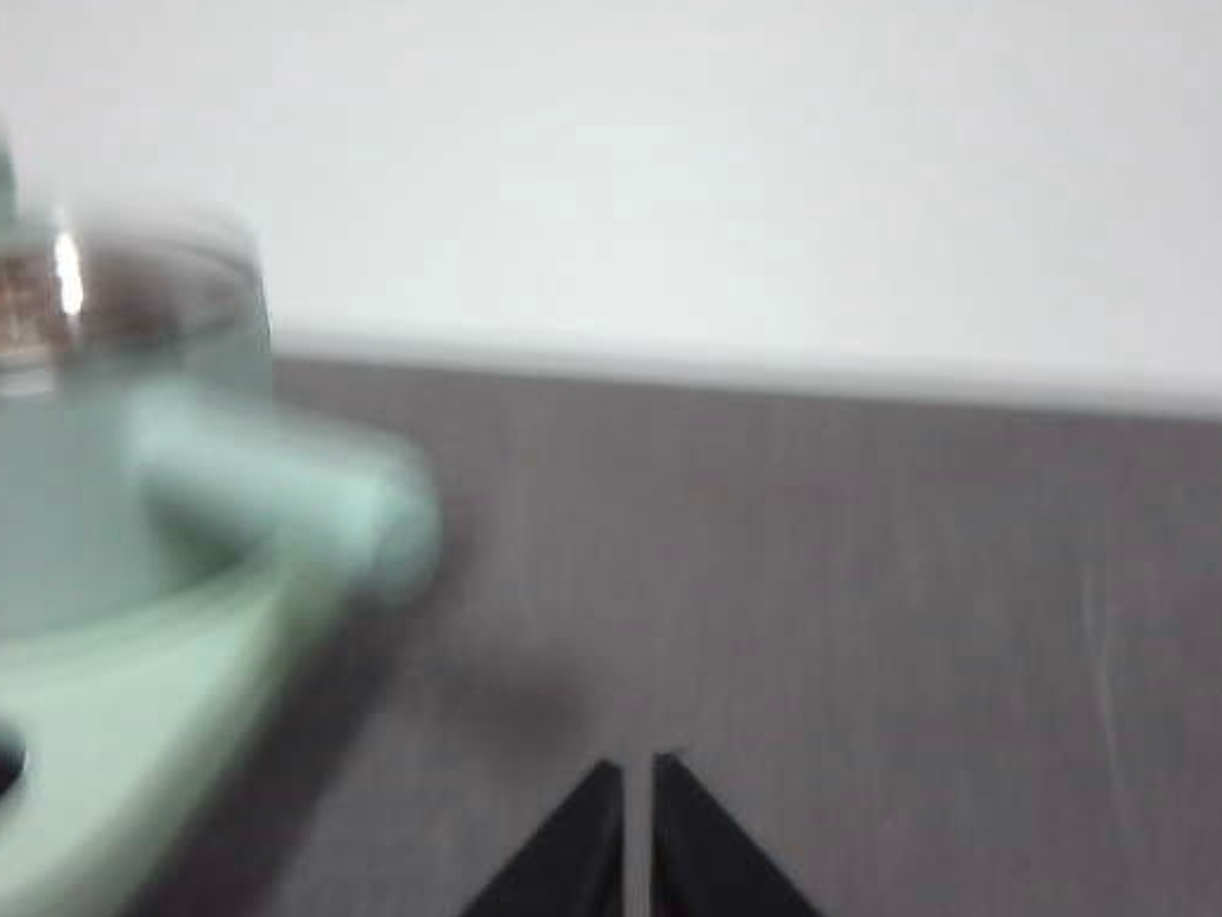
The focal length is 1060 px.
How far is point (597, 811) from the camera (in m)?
0.11
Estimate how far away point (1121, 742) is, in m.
0.37
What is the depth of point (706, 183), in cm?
67.8
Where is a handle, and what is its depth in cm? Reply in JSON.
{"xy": [242, 465], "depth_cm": 26.2}
